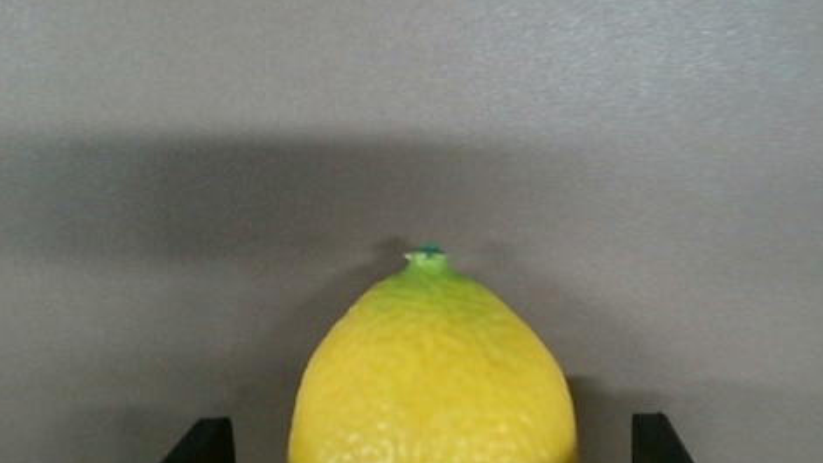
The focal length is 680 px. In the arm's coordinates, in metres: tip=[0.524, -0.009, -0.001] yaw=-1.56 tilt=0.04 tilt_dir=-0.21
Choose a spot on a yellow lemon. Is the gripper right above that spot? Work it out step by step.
Yellow lemon: pixel (434, 430)
Where the gripper would land: (434, 425)
Error right in the image ≈ 0.002 m
Error up in the image ≈ 0.021 m
Image right, in the arm's axes = (cos(yaw), sin(yaw)) = (cos(-1.56), sin(-1.56)) = (0.011, -1.000)
Image up, in the arm's axes = (-sin(yaw), cos(yaw)) = (1.000, 0.011)
Move = error right × image right + error up × image up = 0.002 × (0.011, -1.000) + 0.021 × (1.000, 0.011) = (0.021, -0.002) m
New position = tip + move = (0.524, -0.009) + (0.021, -0.002) = (0.545, -0.011) m
Distance to move = √(0.021² + (-0.002)²) = 0.021 m
Lined up (within 0.02 m)? 0.021 ≥ 0.02, so no
